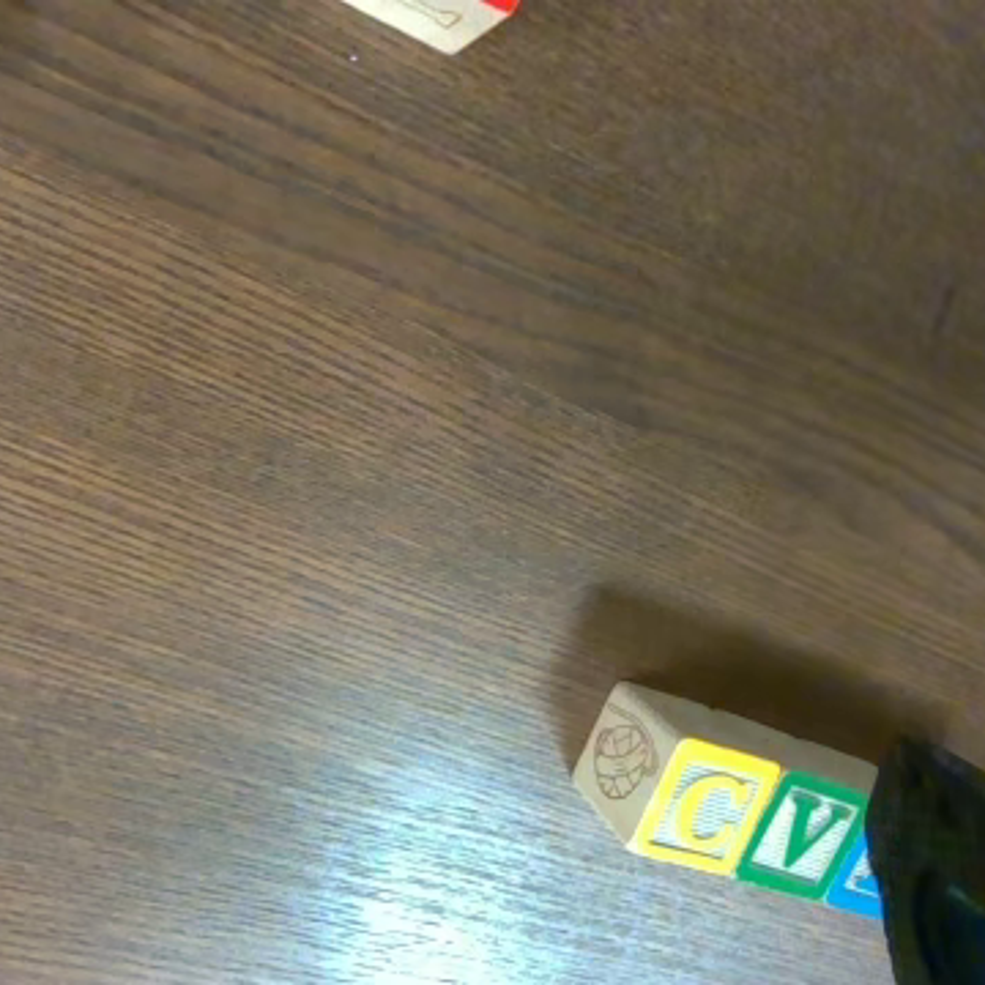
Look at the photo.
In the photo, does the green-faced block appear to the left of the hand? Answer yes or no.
No.
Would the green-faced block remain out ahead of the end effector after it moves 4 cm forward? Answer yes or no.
Yes.
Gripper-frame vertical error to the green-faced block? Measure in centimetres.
Offset is 9.2 cm down.
